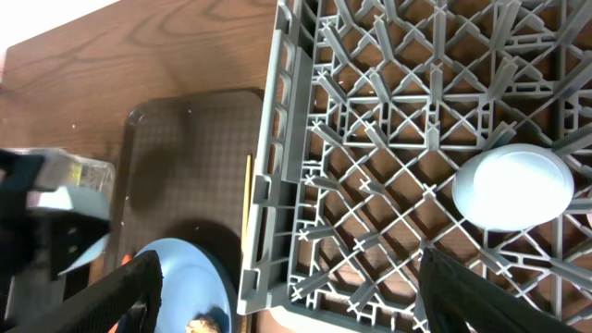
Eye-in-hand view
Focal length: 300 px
Q: Can you estimate how wide the upturned cup actually is? No need to be exact. Don't use digits.
A: six centimetres
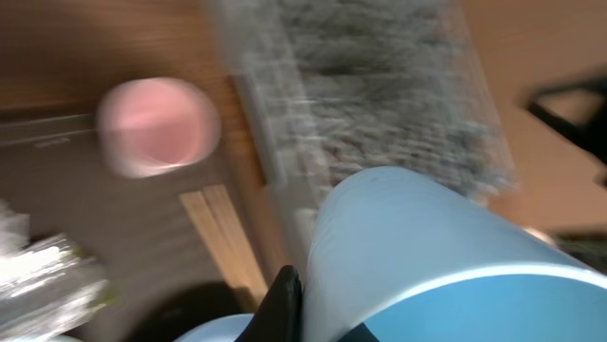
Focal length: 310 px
Q: Can you estimate how wide the pink cup located at (156, 127) actually is? No need to be exact. Don't use digits.
A: eight centimetres
